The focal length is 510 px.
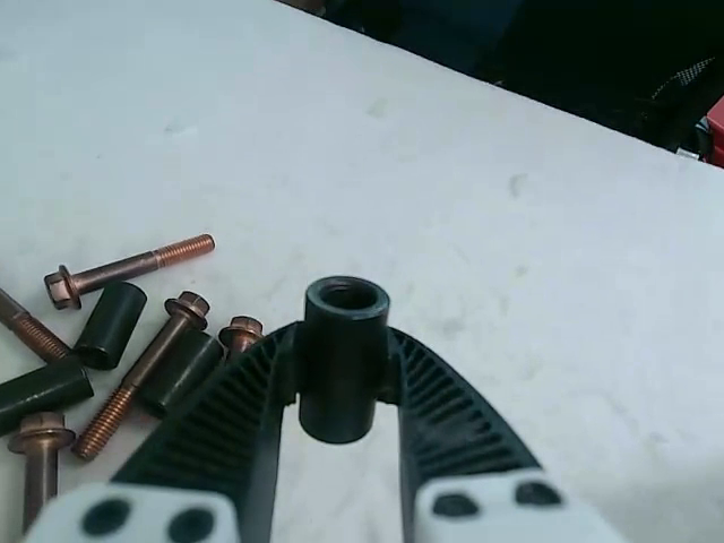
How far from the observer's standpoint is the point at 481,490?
0.259 feet

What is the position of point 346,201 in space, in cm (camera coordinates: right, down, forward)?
(-1.5, -4.3, 31.0)

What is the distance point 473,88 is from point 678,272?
220 millimetres

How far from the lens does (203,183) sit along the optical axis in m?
0.30

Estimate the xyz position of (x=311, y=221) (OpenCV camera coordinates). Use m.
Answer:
(-0.035, -0.029, 0.294)

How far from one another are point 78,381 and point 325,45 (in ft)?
1.15

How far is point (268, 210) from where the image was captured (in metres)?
0.29

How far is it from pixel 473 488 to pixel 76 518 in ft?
0.19

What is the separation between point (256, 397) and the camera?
0.349 ft

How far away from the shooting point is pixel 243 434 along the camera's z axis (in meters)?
0.10

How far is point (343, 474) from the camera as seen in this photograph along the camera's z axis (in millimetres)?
202

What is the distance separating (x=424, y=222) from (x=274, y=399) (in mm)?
216

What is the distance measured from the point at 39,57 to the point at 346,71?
22.2 centimetres

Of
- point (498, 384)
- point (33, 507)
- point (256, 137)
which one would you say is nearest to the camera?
point (33, 507)

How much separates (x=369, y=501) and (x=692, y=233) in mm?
293

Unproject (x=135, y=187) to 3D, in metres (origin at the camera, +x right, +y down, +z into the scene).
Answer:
(-0.133, -0.048, 0.288)

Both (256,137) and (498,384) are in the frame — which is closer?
(498,384)

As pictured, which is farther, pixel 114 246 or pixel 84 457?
pixel 114 246

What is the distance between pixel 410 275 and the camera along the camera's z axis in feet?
0.91

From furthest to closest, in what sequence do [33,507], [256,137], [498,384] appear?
1. [256,137]
2. [498,384]
3. [33,507]

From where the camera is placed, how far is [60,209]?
0.878 feet

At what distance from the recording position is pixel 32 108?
31.8cm

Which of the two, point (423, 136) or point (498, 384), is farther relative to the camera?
point (423, 136)
